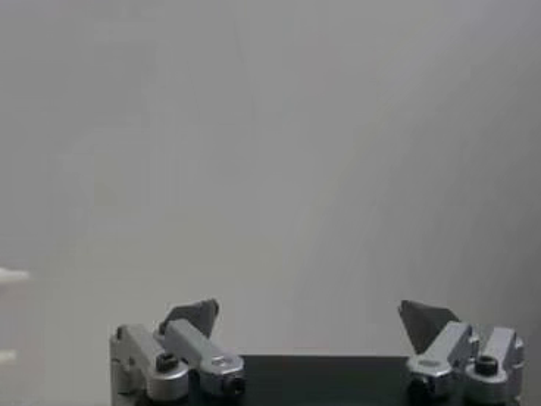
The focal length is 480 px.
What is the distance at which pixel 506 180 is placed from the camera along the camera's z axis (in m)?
0.691

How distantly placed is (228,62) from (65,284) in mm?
380

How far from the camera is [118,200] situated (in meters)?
0.668

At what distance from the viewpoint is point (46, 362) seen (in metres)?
0.649

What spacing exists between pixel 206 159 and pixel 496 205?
422mm

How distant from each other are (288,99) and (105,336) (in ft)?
1.347

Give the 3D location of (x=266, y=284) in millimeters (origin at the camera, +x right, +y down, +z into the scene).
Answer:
(-5, 112, 664)

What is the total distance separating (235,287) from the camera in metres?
0.662

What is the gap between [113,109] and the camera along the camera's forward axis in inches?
26.73

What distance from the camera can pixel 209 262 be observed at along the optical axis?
66.4 cm

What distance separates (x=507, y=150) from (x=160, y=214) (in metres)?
0.510

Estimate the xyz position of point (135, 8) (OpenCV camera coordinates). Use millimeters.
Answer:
(-193, -280, 693)

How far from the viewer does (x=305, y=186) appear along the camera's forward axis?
0.677 metres

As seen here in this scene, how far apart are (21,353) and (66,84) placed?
0.370 meters

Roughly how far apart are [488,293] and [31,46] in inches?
29.00

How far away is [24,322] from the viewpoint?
653mm

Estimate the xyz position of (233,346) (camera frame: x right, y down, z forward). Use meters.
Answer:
(-0.050, 0.193, 0.655)

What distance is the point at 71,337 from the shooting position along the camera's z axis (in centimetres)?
65.2
